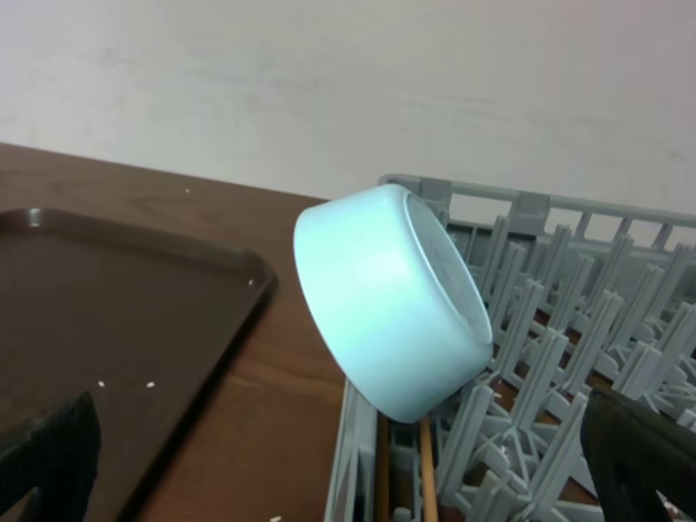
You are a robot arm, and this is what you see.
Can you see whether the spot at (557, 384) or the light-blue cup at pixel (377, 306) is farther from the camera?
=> The spot at (557, 384)
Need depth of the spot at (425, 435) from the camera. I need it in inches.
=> 11.1 inches
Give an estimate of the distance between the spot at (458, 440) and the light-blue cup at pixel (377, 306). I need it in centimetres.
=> 10.1 centimetres
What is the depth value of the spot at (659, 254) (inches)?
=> 17.7 inches
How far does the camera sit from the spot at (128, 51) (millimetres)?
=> 584 millimetres
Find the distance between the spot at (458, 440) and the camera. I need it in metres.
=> 0.241 metres
